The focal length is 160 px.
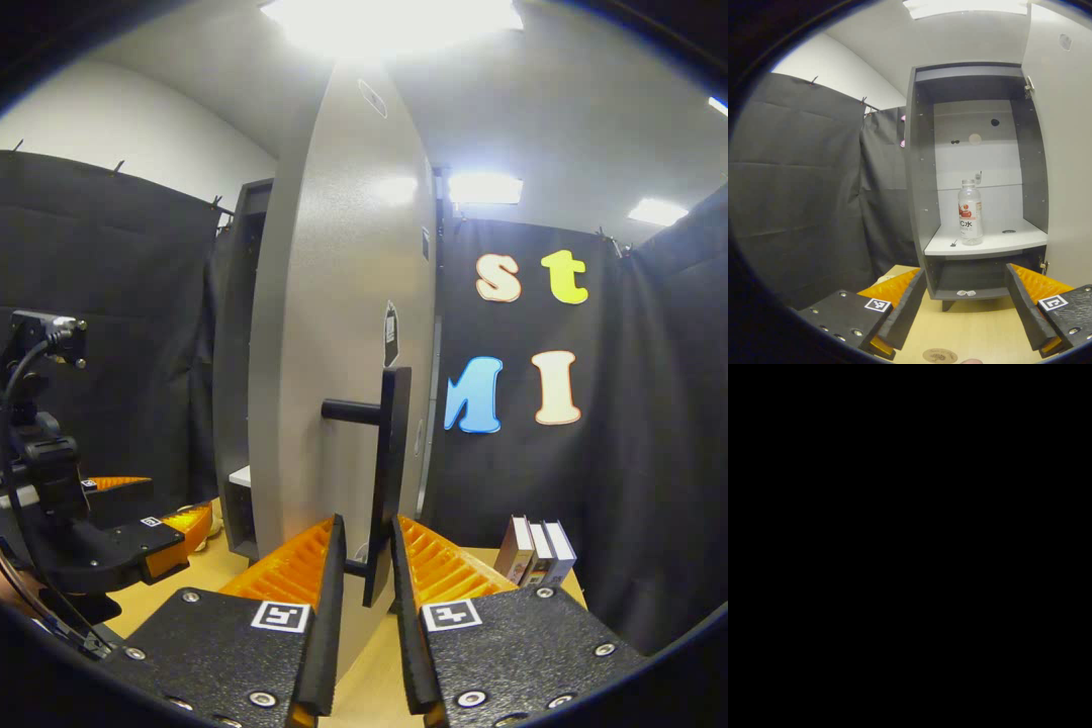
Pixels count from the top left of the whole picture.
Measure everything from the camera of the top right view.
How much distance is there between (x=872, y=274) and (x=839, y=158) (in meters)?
1.01

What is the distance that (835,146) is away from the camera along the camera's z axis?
1.11 m

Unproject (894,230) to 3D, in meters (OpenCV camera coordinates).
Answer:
(-0.128, 0.395, 1.132)

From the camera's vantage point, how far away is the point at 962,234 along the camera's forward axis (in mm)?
446

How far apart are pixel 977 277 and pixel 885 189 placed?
34.87 inches

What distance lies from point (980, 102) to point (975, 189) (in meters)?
0.55

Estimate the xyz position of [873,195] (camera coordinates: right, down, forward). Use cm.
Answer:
(-28.2, 10.7, 120.6)

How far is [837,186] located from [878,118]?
762mm

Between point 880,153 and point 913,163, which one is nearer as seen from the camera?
point 913,163

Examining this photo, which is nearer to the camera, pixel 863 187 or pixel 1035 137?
pixel 1035 137

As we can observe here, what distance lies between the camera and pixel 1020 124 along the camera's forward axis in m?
0.52

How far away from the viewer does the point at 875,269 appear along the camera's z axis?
1.16 metres

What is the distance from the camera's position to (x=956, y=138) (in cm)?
70.6

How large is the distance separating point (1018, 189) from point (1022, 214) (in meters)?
0.14

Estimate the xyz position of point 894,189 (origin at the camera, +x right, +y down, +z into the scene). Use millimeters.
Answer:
(-114, 59, 1171)

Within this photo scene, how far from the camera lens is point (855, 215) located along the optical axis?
114.4 cm

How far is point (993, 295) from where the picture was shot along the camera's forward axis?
1.250 ft

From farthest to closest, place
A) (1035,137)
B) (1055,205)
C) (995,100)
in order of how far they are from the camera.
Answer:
1. (995,100)
2. (1035,137)
3. (1055,205)

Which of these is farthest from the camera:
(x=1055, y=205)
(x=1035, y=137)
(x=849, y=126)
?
(x=849, y=126)

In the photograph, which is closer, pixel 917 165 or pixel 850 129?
pixel 917 165

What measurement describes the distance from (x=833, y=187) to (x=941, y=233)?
824 millimetres

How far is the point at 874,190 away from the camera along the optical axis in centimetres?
121.0

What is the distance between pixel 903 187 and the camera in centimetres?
115.8
